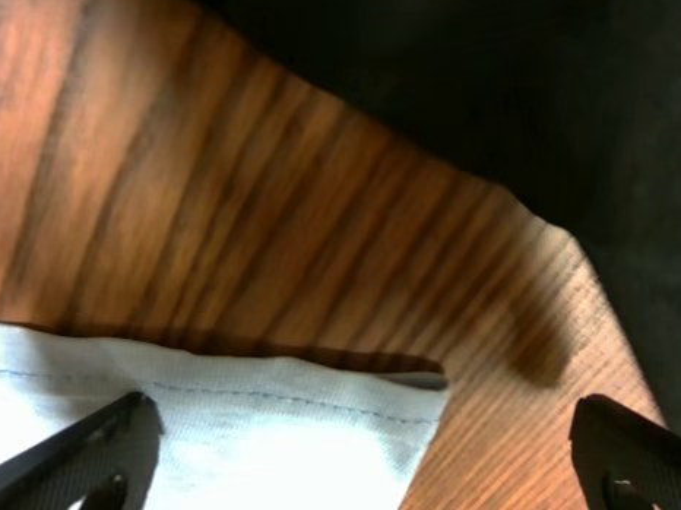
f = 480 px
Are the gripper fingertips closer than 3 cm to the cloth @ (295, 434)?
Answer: Yep
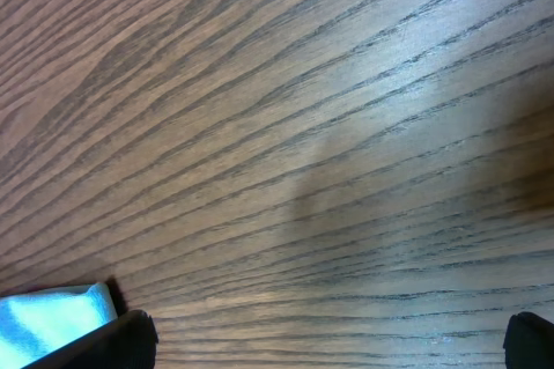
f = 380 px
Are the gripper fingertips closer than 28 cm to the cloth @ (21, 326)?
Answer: Yep
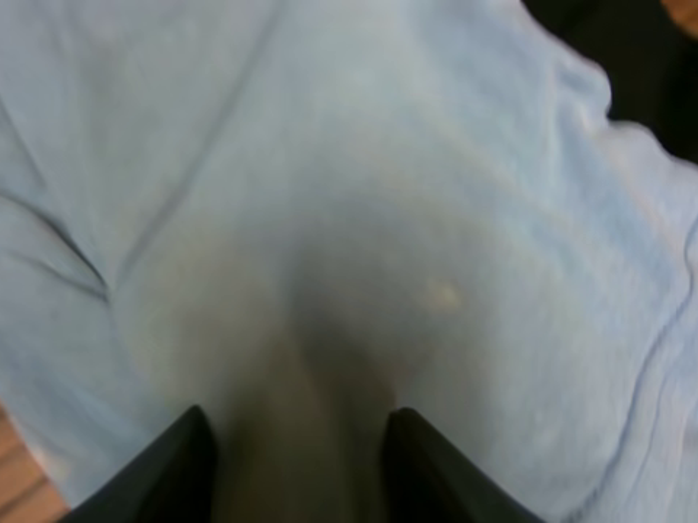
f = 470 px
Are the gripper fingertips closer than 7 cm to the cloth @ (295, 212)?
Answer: Yep
